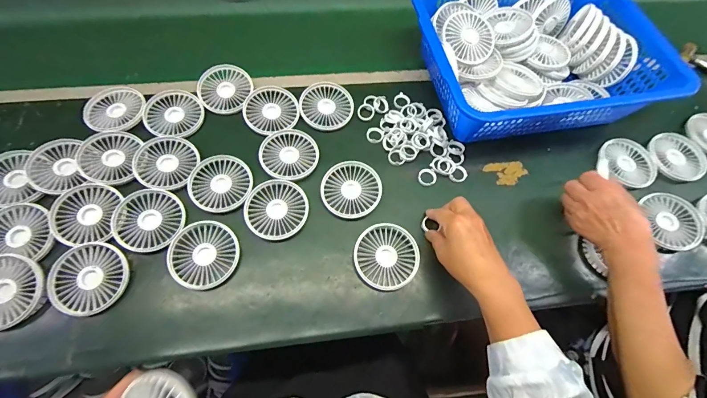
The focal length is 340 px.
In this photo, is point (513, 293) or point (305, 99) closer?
point (513, 293)

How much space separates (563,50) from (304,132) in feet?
1.508

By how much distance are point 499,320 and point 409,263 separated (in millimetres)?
132

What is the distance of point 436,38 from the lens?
491 millimetres

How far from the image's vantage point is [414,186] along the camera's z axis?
507mm

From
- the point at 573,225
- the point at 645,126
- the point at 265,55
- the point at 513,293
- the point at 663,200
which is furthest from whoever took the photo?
the point at 265,55

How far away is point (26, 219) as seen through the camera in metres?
0.432

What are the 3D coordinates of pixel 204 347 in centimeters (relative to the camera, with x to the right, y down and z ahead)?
(-18.1, 18.0, 40.9)

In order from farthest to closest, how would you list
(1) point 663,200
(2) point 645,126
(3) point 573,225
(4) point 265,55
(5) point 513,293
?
(4) point 265,55 > (2) point 645,126 > (1) point 663,200 > (3) point 573,225 > (5) point 513,293

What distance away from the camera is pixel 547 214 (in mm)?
504

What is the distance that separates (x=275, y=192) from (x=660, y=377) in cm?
51.1

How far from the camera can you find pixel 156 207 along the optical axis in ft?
1.506

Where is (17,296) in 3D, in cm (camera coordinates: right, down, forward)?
(-39.7, 11.5, 39.8)

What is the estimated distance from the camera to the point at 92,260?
16.54 inches

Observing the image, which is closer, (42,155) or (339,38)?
(42,155)

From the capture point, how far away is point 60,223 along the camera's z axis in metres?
0.435

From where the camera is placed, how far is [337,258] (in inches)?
17.79

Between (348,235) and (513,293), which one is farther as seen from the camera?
(348,235)

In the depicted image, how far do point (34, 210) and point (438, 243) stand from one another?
0.524m

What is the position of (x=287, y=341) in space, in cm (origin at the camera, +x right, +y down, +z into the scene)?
(-8.1, 17.5, 41.5)

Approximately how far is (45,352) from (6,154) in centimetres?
27.2

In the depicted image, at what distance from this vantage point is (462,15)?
0.527 m

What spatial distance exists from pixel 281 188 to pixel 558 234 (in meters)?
0.411
